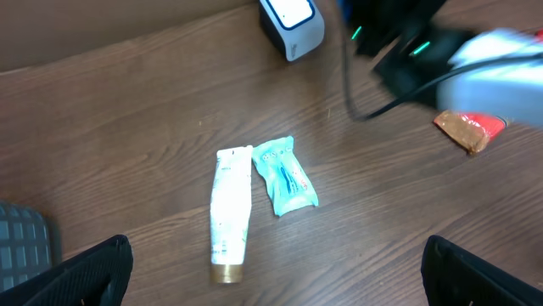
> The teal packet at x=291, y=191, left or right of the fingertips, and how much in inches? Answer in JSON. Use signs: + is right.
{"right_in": 1.2}
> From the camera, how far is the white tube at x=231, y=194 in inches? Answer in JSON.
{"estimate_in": 17.6}
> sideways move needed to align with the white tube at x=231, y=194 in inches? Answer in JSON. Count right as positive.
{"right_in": -2.6}
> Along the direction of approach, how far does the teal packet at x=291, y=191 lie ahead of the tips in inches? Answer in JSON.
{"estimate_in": 12.2}
